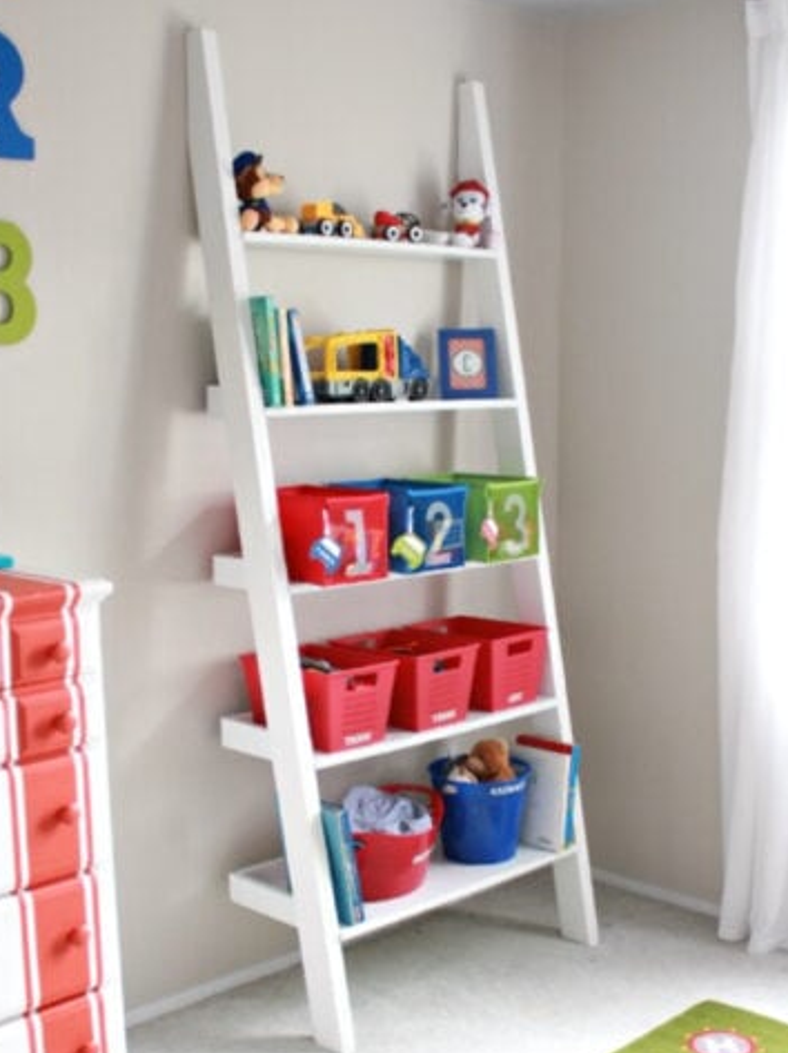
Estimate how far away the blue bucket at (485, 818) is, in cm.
336.9
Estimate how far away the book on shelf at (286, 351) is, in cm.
297.7
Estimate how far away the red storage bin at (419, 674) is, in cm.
323.2
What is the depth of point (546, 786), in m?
3.469
